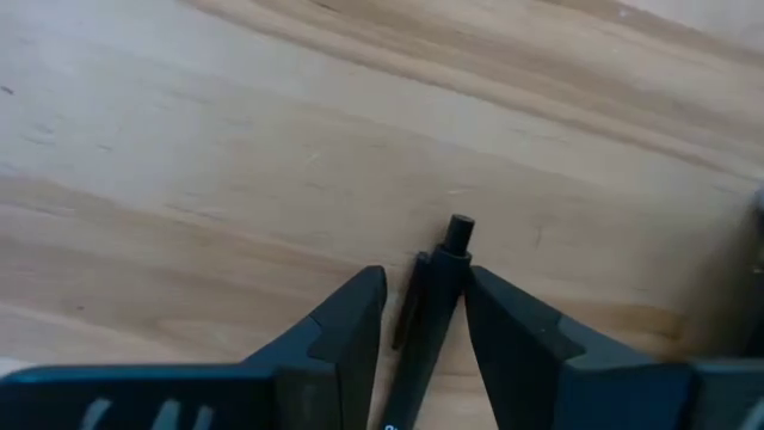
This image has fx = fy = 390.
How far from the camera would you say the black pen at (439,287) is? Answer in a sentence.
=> The camera is 100 millimeters from the black pen at (439,287).
